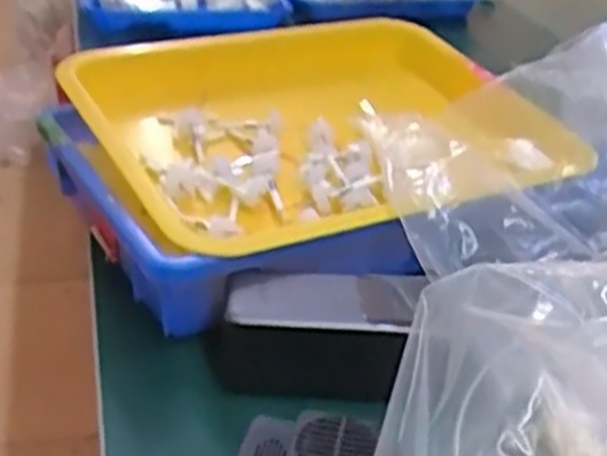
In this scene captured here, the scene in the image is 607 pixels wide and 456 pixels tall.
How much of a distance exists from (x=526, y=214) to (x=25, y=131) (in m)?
1.851

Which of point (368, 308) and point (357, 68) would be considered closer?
point (368, 308)

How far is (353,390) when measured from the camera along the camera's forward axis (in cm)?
46.9

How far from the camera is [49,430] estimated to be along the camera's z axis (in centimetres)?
134.6

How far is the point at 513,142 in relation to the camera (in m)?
0.603

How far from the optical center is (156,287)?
474 mm

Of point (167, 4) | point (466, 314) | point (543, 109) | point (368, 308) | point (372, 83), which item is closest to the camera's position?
point (466, 314)

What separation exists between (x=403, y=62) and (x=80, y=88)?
290 millimetres

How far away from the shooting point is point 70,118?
63.5cm

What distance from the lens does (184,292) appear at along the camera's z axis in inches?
18.57

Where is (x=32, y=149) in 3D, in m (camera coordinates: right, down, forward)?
(-0.702, -0.203, 2.204)

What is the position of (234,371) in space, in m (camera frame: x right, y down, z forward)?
(-0.038, 0.080, 0.470)

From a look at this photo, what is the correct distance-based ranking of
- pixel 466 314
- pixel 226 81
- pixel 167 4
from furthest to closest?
1. pixel 167 4
2. pixel 226 81
3. pixel 466 314

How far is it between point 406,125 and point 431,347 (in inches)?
11.07

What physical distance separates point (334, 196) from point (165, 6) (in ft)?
1.773

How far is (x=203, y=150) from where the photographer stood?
60.8 centimetres

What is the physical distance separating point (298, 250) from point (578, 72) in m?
0.229

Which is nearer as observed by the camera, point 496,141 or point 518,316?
point 518,316

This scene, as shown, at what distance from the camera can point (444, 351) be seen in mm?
330

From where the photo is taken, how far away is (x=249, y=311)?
456mm

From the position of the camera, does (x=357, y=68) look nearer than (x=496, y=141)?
No

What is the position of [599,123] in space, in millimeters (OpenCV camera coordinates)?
(195, -69, 577)

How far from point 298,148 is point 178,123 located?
0.291ft
